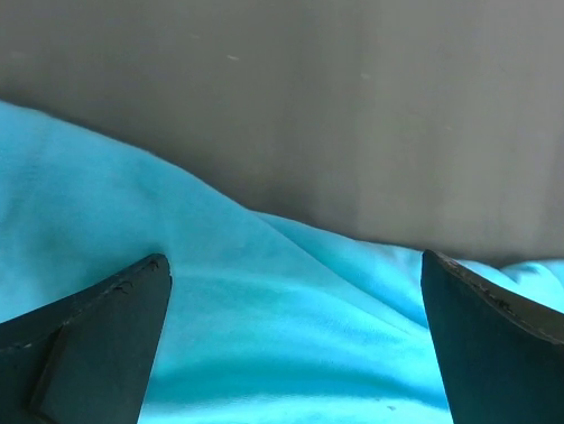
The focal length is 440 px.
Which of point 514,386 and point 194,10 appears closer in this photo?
point 514,386

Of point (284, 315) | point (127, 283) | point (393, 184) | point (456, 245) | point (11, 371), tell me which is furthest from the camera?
point (456, 245)

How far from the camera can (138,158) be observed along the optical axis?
0.14 m

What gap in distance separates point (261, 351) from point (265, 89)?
97mm

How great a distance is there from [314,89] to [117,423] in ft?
0.42

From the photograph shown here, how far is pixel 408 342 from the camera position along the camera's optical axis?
0.656 ft

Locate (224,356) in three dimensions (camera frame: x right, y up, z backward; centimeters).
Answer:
(-2.1, -5.2, -15.8)

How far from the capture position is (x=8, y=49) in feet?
0.40

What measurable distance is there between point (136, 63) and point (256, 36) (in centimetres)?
4.3

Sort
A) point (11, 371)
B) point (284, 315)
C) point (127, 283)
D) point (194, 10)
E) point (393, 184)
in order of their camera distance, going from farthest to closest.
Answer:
point (393, 184)
point (284, 315)
point (194, 10)
point (127, 283)
point (11, 371)

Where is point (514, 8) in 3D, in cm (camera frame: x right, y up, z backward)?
(11.5, 10.0, -21.1)

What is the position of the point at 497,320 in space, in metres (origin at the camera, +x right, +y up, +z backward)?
(0.045, -0.023, -0.091)

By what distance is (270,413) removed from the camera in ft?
0.54

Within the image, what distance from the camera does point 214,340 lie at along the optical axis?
15.6 centimetres

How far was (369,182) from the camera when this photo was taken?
18.8 cm

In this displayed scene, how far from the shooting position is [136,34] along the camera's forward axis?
0.14 m

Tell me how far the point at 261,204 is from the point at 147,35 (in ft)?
0.23

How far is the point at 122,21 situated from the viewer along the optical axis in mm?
133

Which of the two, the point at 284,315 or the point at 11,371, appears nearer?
the point at 11,371

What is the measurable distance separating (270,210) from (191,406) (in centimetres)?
7.5

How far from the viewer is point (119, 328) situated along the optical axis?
11.0 centimetres

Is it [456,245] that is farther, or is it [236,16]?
[456,245]
